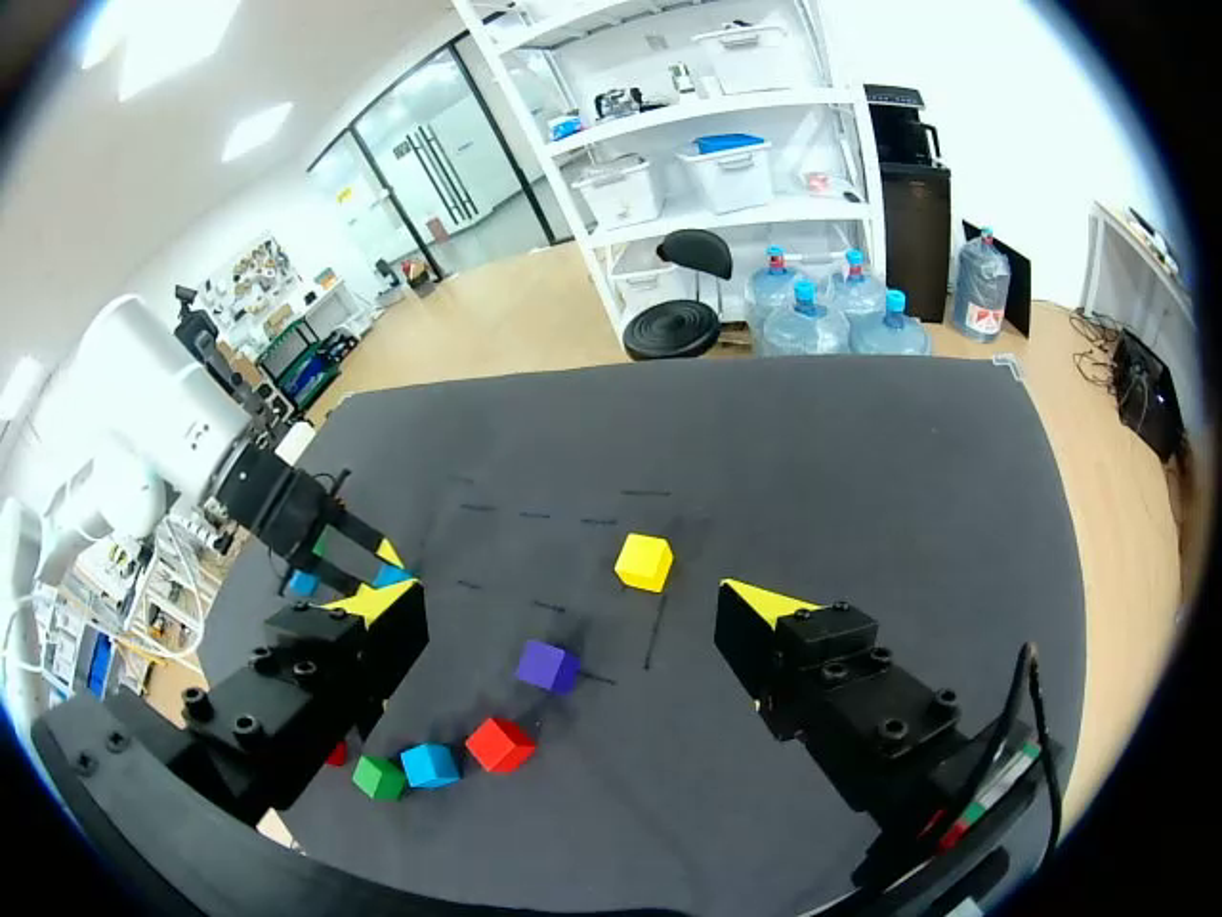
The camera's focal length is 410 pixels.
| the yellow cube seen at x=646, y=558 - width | 3.6 centimeters |
